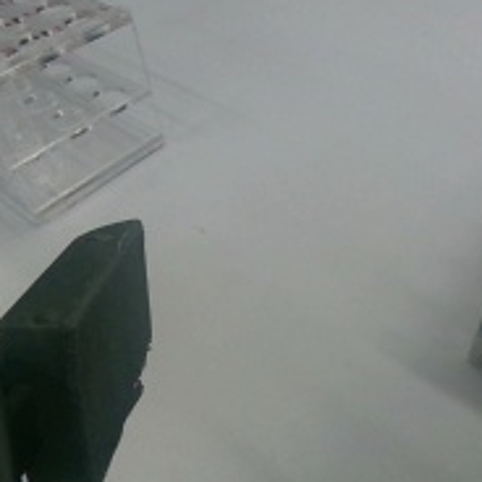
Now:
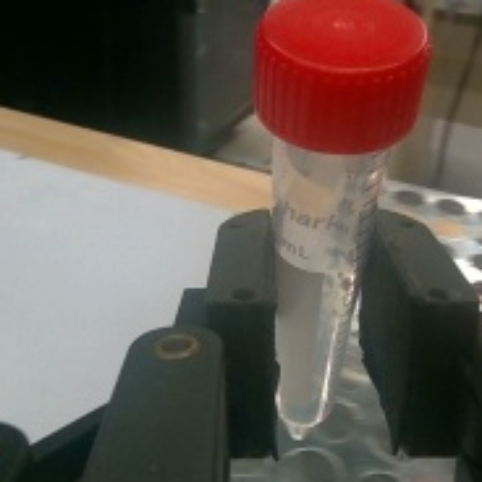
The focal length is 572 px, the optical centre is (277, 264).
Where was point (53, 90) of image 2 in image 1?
out of view
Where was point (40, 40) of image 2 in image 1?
out of view
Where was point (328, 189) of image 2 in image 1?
out of view
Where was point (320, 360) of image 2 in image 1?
moved
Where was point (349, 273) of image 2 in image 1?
moved
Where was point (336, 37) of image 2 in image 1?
moved
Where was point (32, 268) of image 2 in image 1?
[324, 45]
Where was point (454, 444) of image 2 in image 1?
on the gripper
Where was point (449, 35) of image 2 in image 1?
out of view
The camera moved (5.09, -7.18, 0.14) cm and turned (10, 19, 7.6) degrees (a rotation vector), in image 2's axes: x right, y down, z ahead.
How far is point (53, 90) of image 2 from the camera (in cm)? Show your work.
In image 1: out of view, so can't triangulate
Estimated depth ~ 134.5 cm
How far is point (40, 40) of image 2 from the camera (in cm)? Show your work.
In image 1: out of view, so can't triangulate
Estimated depth ~ 126.0 cm
